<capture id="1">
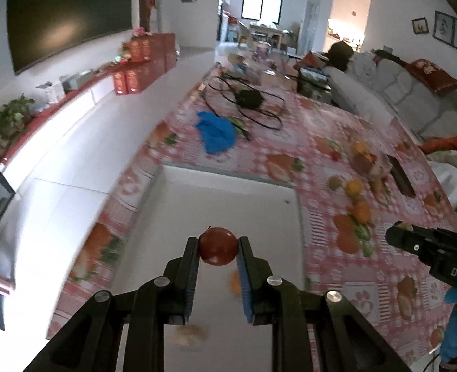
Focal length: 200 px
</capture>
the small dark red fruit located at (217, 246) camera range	10.7 cm.
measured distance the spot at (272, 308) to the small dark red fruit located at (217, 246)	5.0 cm.
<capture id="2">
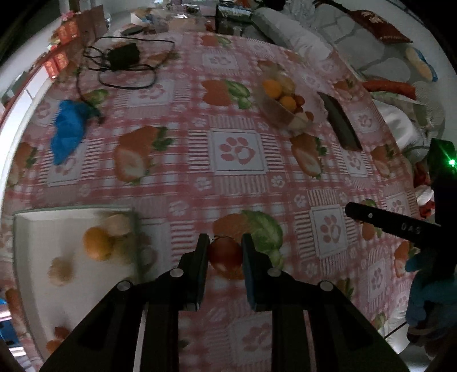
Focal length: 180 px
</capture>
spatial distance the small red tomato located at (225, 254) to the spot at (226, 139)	16.6 cm.
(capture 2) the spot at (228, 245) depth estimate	10.9 cm.
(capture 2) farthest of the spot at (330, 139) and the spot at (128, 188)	The spot at (330, 139).
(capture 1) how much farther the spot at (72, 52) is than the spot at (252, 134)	69.5 cm.
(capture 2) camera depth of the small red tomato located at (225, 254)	10.5 cm.
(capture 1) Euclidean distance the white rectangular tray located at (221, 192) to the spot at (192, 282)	22.2 cm.
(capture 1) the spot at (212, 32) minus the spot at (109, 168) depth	244.8 cm.
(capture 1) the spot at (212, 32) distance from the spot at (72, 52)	337.8 cm.
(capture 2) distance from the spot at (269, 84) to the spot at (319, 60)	45.4 cm.
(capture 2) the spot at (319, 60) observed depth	41.0 cm.
